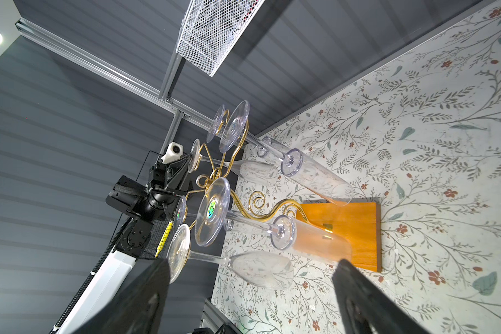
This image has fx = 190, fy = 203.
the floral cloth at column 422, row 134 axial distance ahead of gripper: 28.6cm
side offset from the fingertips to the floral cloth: 33.8cm right
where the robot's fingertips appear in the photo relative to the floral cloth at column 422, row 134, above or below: below
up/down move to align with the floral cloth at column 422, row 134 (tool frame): 3.0cm down
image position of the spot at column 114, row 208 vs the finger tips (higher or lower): higher
